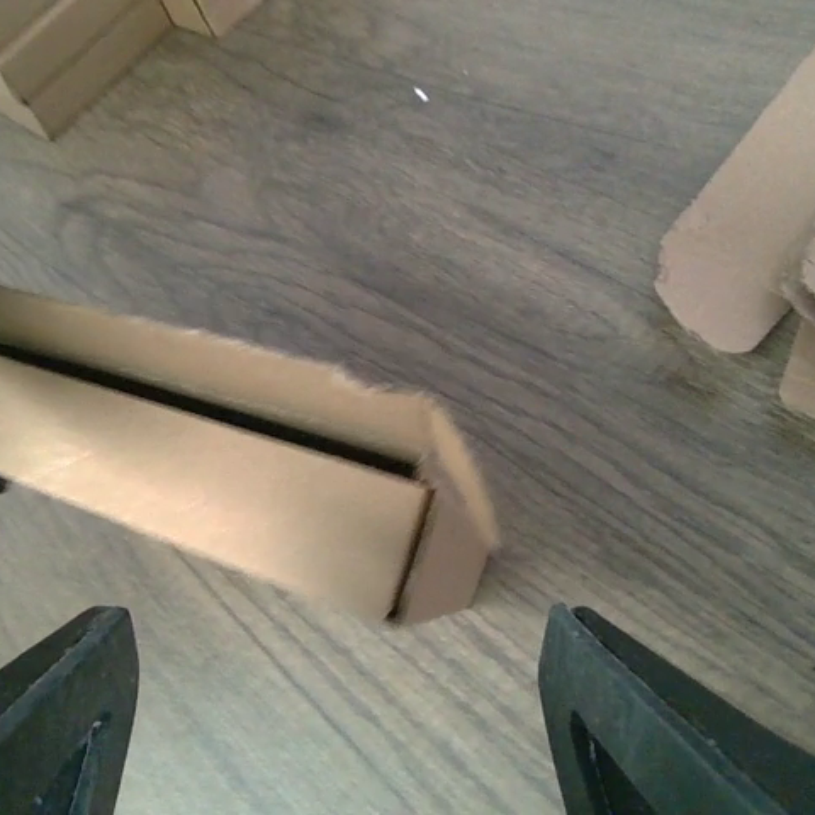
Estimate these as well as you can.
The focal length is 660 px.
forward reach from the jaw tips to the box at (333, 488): 4.7 cm
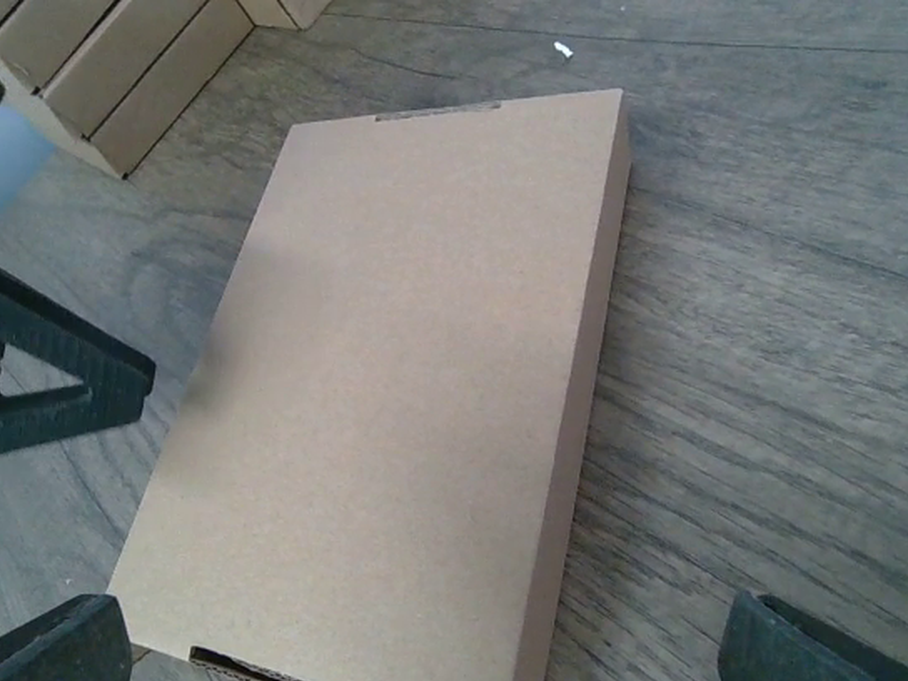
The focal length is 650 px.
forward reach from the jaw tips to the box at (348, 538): 7.2 cm
